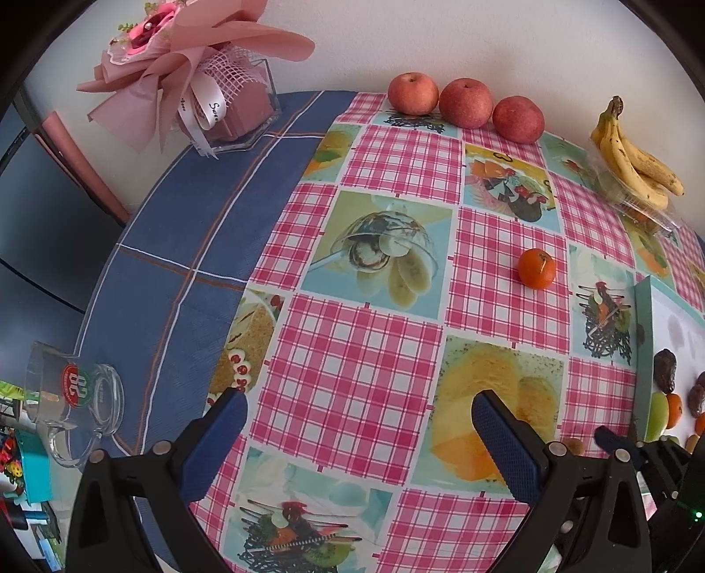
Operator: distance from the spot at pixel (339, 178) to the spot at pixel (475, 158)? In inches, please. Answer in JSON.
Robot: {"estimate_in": 6.2}
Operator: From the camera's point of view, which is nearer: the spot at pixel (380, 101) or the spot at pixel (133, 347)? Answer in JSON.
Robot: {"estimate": "spot at pixel (133, 347)"}
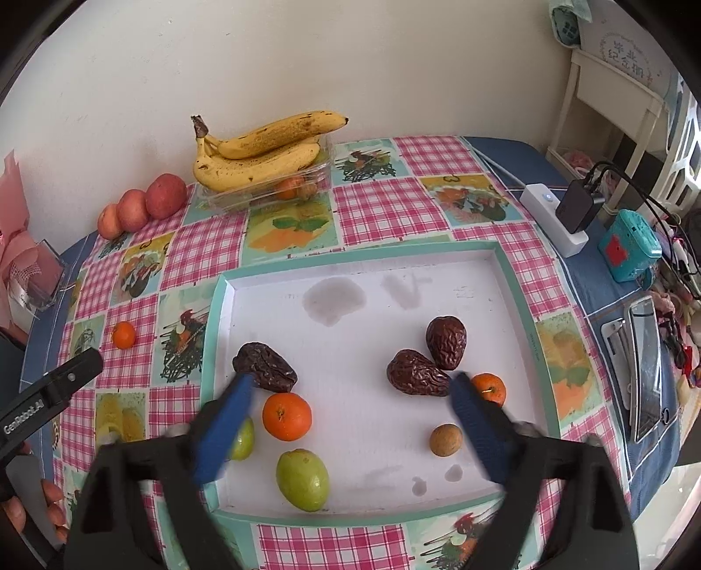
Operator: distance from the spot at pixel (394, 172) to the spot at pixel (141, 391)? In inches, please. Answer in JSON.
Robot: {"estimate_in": 16.9}
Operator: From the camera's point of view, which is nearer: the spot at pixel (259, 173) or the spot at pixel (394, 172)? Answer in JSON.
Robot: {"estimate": "spot at pixel (259, 173)"}
